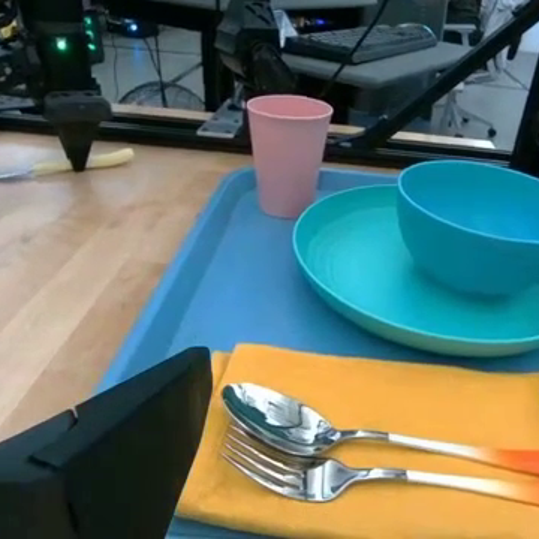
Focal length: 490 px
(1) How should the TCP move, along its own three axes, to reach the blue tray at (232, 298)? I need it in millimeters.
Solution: left 93 mm / down 95 mm / forward 262 mm
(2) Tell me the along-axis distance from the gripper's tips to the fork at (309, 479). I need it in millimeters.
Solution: approx. 100 mm
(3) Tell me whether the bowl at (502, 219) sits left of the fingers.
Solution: no
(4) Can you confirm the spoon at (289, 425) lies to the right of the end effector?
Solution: no
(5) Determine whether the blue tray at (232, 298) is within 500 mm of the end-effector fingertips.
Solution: yes
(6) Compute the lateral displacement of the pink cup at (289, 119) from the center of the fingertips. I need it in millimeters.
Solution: left 52 mm
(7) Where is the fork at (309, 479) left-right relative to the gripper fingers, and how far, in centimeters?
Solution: left 2.3 cm
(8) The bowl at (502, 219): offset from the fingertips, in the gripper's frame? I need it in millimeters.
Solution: right 146 mm / down 50 mm / forward 348 mm
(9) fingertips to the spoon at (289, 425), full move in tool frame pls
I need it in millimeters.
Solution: left 35 mm / down 113 mm / forward 125 mm
